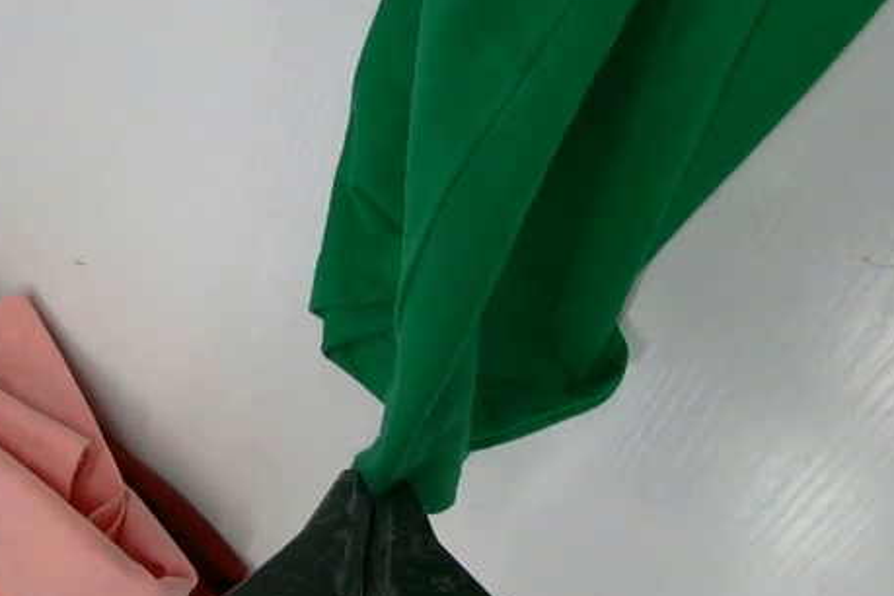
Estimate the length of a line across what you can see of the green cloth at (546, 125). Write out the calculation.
Physical span: about 11.9 cm
Edge pixels: (381, 6), (683, 223)
Span in pixels = sqrt((683 - 381)^2 + (223 - 6)^2) = 372 px
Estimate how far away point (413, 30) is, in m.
0.24
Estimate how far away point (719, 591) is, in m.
0.27
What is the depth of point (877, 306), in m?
0.22
